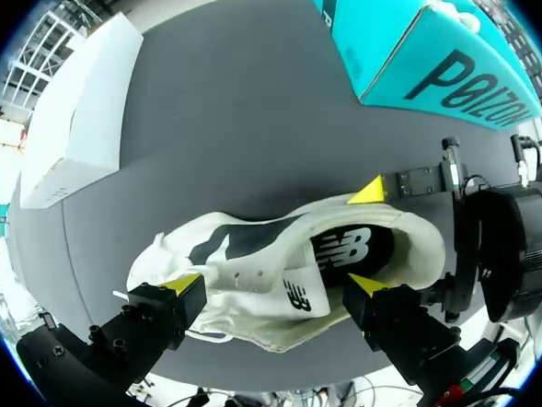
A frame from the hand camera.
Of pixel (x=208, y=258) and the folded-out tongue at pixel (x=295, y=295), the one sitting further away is pixel (x=208, y=258).
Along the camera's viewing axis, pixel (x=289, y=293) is 4.2 inches out.
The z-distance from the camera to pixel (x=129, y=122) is 8.3 inches.
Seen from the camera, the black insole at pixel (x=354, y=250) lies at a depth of 6.0 inches.
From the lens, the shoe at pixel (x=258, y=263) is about 4.1 inches away.
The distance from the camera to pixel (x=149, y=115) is 8.2 inches.
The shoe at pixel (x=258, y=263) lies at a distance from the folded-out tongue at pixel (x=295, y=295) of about 1.2 inches.
